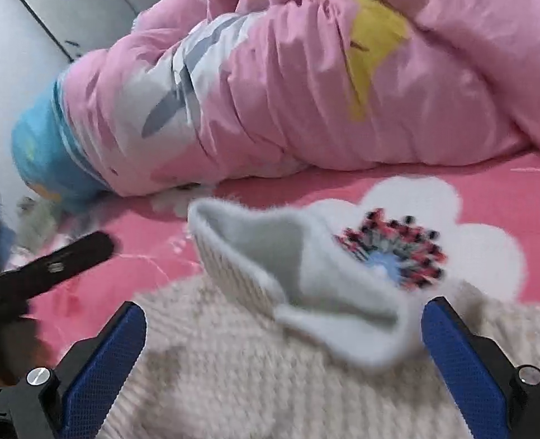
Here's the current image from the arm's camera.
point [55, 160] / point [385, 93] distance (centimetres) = 68.9
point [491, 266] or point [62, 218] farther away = point [62, 218]
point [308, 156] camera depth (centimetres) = 39.5
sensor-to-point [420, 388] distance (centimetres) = 17.9
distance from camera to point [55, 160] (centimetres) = 65.3
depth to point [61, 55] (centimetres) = 216.3
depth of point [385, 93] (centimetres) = 29.1
